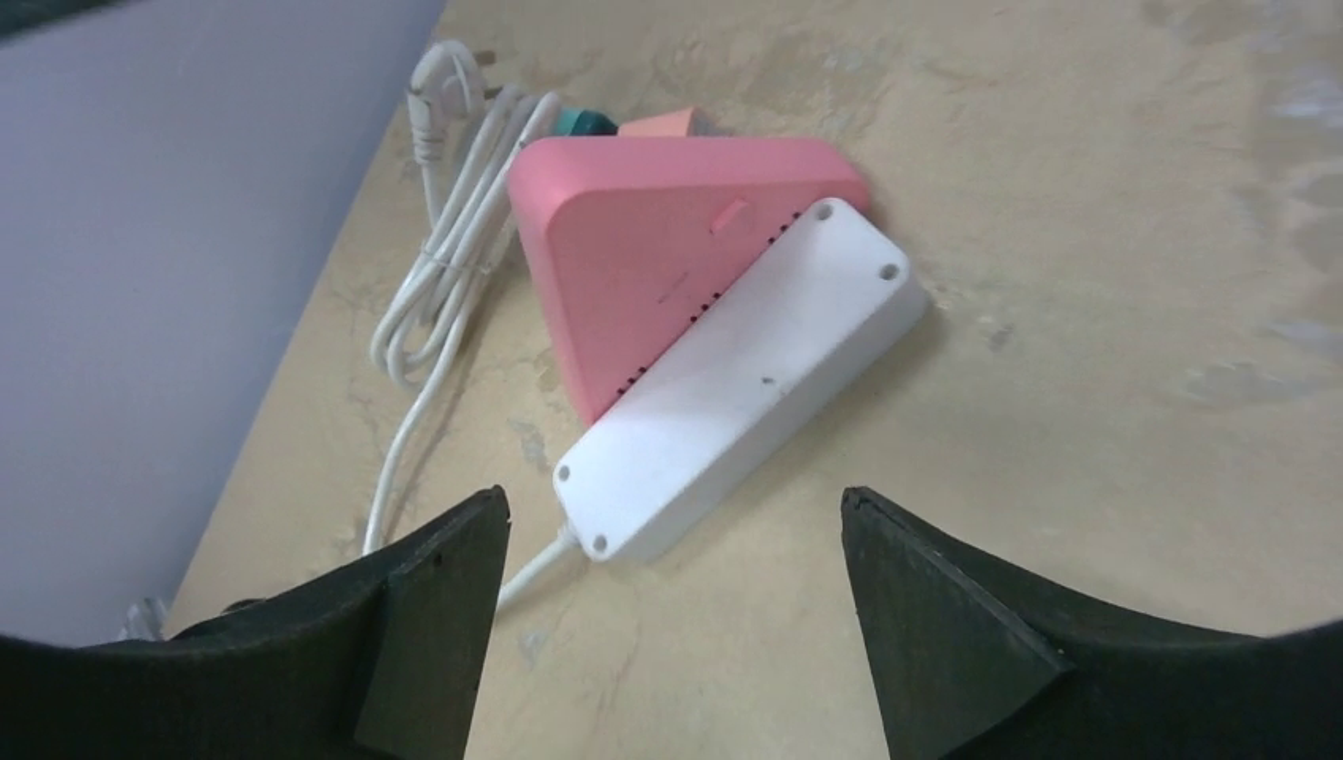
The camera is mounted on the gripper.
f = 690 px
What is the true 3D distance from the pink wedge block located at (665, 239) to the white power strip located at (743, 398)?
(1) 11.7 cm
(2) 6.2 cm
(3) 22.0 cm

2

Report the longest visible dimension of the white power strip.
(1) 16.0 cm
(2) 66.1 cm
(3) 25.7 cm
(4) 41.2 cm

1

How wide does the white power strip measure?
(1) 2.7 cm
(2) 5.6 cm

2

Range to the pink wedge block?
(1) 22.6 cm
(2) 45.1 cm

1

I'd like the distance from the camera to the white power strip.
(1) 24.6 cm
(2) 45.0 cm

1

